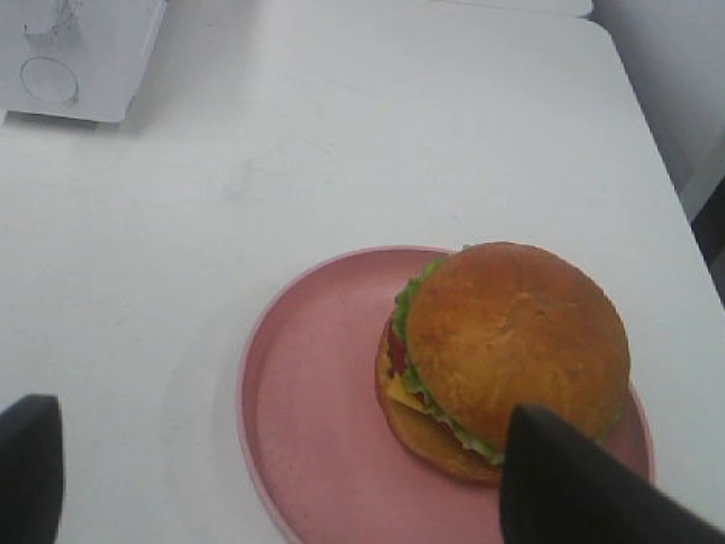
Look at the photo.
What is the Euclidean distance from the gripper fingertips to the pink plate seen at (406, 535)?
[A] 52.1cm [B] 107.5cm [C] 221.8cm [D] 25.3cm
[D]
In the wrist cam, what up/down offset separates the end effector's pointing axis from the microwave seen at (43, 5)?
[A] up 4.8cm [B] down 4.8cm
[A]
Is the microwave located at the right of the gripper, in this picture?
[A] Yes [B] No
[B]
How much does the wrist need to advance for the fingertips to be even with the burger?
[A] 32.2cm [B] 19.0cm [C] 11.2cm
[B]
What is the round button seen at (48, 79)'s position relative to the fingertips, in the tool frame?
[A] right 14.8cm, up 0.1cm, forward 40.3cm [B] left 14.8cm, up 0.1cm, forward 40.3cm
[B]
